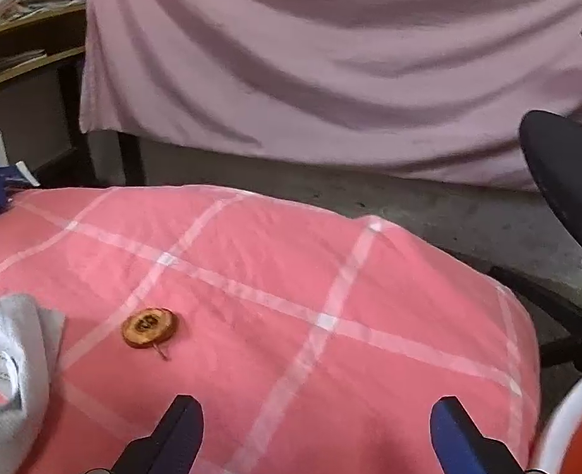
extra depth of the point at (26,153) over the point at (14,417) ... 105.3 cm
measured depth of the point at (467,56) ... 74.2 cm
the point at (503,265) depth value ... 101.2 cm
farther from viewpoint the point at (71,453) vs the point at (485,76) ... The point at (485,76)
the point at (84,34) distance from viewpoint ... 94.3 cm
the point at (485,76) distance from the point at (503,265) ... 55.3 cm
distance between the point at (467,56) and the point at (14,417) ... 93.7 cm
